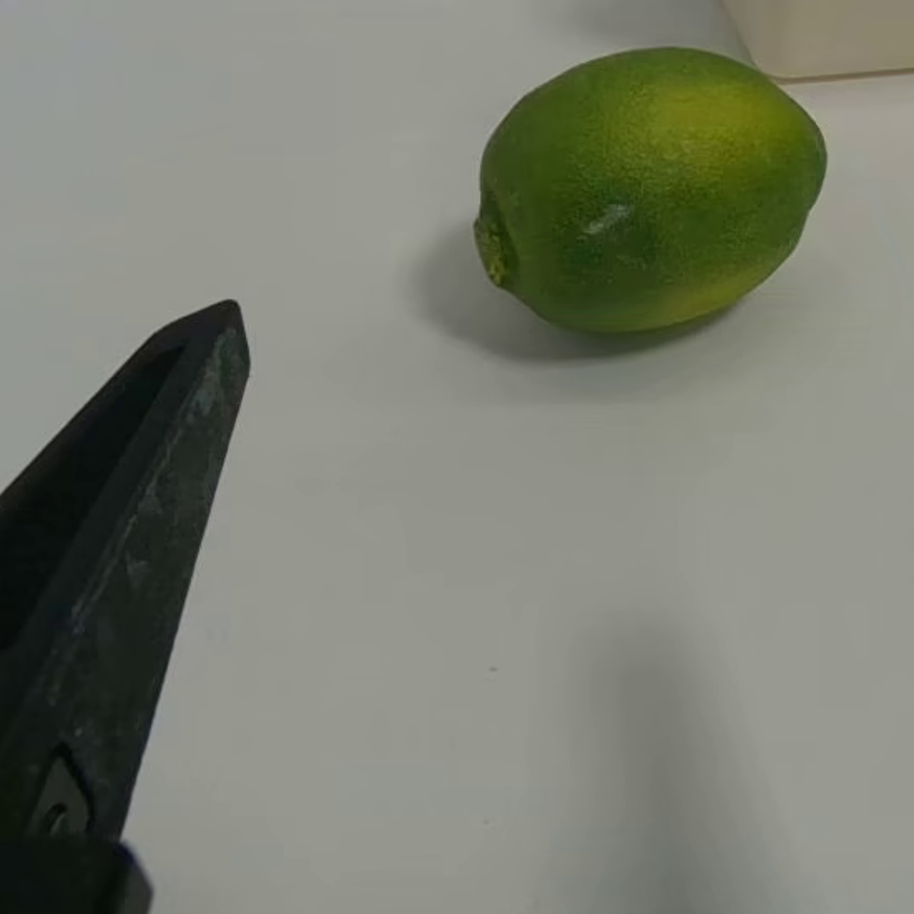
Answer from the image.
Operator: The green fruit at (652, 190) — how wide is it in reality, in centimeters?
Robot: 8.4 cm.
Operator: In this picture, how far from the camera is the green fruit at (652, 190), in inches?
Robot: 9.7 in.
